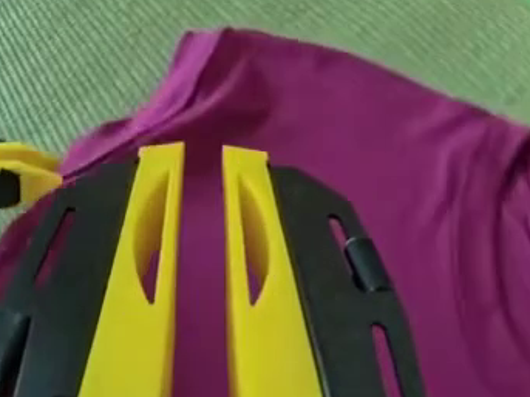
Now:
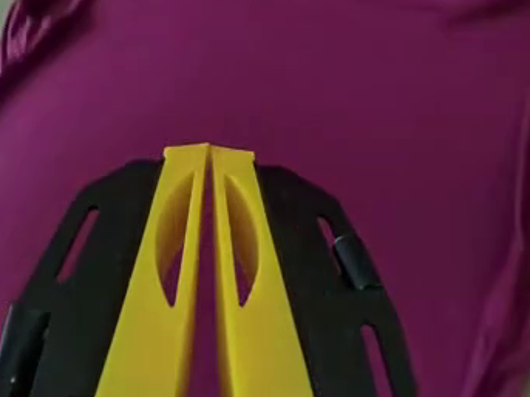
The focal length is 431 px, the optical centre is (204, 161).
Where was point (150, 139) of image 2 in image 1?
out of view
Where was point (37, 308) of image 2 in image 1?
on the gripper
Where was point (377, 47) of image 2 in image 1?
out of view
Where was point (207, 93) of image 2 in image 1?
out of view
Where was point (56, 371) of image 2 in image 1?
on the gripper
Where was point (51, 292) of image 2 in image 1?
on the gripper
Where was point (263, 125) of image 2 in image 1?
out of view
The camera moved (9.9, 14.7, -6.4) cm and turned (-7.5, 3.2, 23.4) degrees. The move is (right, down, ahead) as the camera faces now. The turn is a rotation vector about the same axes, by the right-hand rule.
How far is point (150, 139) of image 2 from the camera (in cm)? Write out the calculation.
Match in image 1: out of view, so can't triangulate
Estimated depth ≈ 28.9 cm
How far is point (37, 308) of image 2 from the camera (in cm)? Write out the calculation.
Match in image 1: it moves with the camera, so can't triangulate
Estimated depth ≈ 7.3 cm
